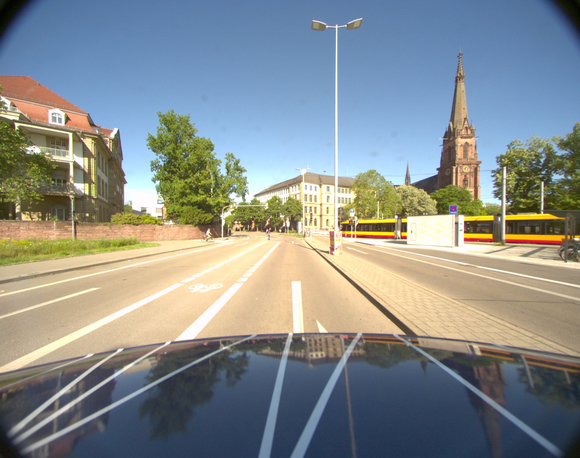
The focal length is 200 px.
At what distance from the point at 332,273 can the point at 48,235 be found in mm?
26860

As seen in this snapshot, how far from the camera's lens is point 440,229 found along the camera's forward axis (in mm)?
17815

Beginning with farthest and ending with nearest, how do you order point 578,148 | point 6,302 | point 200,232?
point 578,148, point 200,232, point 6,302

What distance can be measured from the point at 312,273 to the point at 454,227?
52.6 feet

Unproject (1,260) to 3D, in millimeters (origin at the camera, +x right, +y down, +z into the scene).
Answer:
(-14054, 1409, 9885)

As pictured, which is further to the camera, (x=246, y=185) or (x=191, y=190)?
(x=246, y=185)

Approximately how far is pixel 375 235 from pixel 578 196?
37136 mm

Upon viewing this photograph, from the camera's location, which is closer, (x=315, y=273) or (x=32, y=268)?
(x=315, y=273)

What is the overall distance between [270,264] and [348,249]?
8.09 metres

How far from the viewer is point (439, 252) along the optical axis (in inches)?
555

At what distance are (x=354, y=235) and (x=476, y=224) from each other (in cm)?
1791

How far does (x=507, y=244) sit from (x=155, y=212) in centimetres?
9298

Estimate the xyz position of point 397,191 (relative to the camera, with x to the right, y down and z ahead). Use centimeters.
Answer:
(3535, -1334, 6770)

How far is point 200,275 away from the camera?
25.6 ft

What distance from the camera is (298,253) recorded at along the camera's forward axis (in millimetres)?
13953

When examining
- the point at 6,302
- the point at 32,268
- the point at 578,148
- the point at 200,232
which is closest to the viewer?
the point at 6,302

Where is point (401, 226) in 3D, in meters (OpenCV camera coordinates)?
(17.34, -0.79, 31.86)

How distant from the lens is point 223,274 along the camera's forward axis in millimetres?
7828

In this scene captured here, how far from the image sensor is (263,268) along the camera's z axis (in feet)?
28.9

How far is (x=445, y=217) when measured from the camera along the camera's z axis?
1746 cm

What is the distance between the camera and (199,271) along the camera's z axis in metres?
8.63

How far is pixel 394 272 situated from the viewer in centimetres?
778
